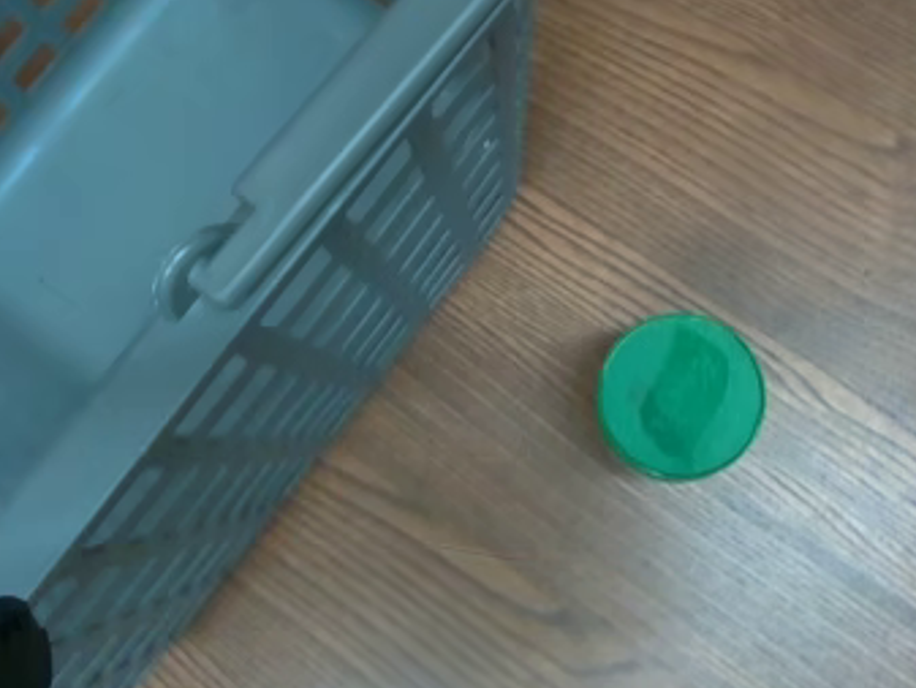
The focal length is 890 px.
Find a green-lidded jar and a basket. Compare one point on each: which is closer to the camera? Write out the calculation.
Green-lidded jar: pixel (683, 379), depth ≈ 34.8 cm
Basket: pixel (85, 107), depth ≈ 44.5 cm
Compare the depths: 34.8 < 44.5
Closer to the camera: green-lidded jar
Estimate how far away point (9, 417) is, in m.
0.422
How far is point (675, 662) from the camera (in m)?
0.409
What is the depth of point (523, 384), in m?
0.437
